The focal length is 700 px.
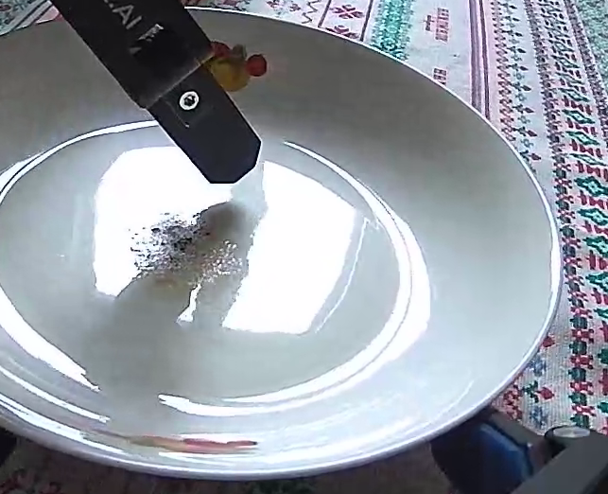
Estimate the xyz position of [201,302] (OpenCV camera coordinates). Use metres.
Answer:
(-0.023, 0.013, 0.161)

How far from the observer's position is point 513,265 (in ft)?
0.513

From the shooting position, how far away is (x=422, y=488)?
168 millimetres

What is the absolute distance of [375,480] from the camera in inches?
6.61

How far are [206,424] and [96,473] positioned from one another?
0.042m

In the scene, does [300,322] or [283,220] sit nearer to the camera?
[300,322]

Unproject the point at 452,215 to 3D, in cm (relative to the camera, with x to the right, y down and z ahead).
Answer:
(3.9, -0.8, 18.0)

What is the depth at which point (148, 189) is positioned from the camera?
0.596ft

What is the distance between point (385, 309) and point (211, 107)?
0.204 feet

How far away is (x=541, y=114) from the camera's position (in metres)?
0.302

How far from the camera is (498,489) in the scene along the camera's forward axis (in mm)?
106

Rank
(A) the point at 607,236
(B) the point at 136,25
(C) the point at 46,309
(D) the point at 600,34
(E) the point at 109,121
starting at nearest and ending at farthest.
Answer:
(B) the point at 136,25, (C) the point at 46,309, (E) the point at 109,121, (A) the point at 607,236, (D) the point at 600,34

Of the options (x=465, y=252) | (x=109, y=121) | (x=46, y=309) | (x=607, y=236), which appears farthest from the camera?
(x=607, y=236)

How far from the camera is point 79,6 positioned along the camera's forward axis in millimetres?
122

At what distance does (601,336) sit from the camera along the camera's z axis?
207 millimetres

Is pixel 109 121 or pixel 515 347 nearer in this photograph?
pixel 515 347

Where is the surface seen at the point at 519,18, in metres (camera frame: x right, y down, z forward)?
(0.124, -0.127, 0.371)

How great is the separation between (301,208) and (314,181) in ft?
0.042

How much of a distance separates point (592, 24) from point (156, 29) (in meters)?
0.342

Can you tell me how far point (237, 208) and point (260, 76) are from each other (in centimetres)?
5.5

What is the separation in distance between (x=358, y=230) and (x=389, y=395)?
53 millimetres

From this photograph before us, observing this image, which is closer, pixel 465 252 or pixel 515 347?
pixel 515 347

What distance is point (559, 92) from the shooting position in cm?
31.6
